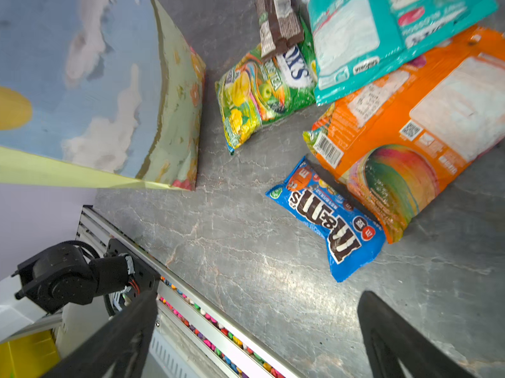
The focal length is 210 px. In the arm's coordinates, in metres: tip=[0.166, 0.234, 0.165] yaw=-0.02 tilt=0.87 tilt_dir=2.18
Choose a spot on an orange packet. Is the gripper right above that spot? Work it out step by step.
Orange packet: at (401, 135)
Where the gripper would land: (332, 263)
Offset right in the image ~ 0.065 m
Offset up in the image ~ 0.097 m
Image right, in the arm's axes = (cos(yaw), sin(yaw)) = (cos(-0.02), sin(-0.02)) = (1.000, -0.020)
Image up, in the arm's axes = (-sin(yaw), cos(yaw)) = (0.020, 1.000)
Move = offset right * image right + offset up * image up = 0.065 * (1.000, -0.020) + 0.097 * (0.020, 1.000) = (0.067, 0.096) m
Goal = tip + move = (0.166, 0.234) + (0.067, 0.096) = (0.233, 0.330) m
Distance to move = sqrt(0.067**2 + 0.096**2) = 0.117 m
Lined up (within 0.02 m)? 0.117 >= 0.02, so no
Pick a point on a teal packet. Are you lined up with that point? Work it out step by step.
Teal packet: at (427, 21)
Where the gripper would land: (332, 263)
Offset right in the image ~ 0.092 m
Offset up in the image ~ 0.184 m
Image right, in the arm's axes = (cos(yaw), sin(yaw)) = (cos(-0.02), sin(-0.02)) = (1.000, -0.020)
Image up, in the arm's axes = (-sin(yaw), cos(yaw)) = (0.020, 1.000)
Move = offset right * image right + offset up * image up = 0.092 * (1.000, -0.020) + 0.184 * (0.020, 1.000) = (0.096, 0.182) m
Goal = tip + move = (0.166, 0.234) + (0.096, 0.182) = (0.262, 0.416) m
Distance to move = sqrt(0.096**2 + 0.182**2) = 0.206 m
Lined up (within 0.02 m)? 0.206 >= 0.02, so no
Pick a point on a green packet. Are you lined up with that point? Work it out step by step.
Green packet: at (260, 91)
Where the gripper would land: (332, 263)
Offset right in the image ~ -0.067 m
Offset up in the image ~ 0.182 m
Image right, in the arm's axes = (cos(yaw), sin(yaw)) = (cos(-0.02), sin(-0.02)) = (1.000, -0.020)
Image up, in the arm's axes = (-sin(yaw), cos(yaw)) = (0.020, 1.000)
Move = offset right * image right + offset up * image up = -0.067 * (1.000, -0.020) + 0.182 * (0.020, 1.000) = (-0.063, 0.183) m
Goal = tip + move = (0.166, 0.234) + (-0.063, 0.183) = (0.103, 0.417) m
Distance to move = sqrt((-0.063)**2 + 0.183**2) = 0.194 m
Lined up (within 0.02 m)? 0.194 >= 0.02, so no
